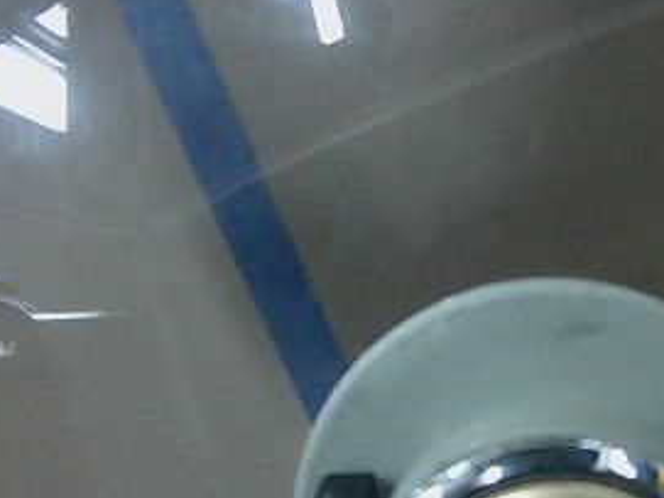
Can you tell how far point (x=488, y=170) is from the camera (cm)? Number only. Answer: 18.1
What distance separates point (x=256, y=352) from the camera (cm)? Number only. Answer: 19.4
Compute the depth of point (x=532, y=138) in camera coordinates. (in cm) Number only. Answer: 17.9
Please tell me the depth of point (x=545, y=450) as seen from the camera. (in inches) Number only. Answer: 4.9
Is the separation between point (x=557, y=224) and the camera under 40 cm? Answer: yes
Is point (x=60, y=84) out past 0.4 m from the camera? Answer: no
